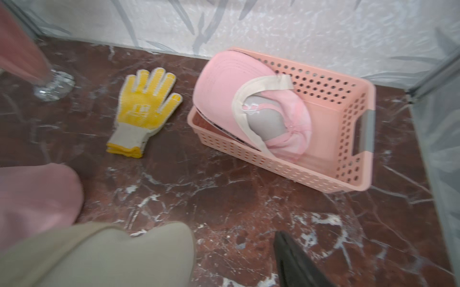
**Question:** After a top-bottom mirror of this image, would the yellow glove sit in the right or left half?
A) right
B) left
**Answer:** B

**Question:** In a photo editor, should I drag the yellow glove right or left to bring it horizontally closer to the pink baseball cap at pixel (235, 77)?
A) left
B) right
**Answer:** B

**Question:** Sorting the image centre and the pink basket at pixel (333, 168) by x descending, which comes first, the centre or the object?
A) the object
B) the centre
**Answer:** A

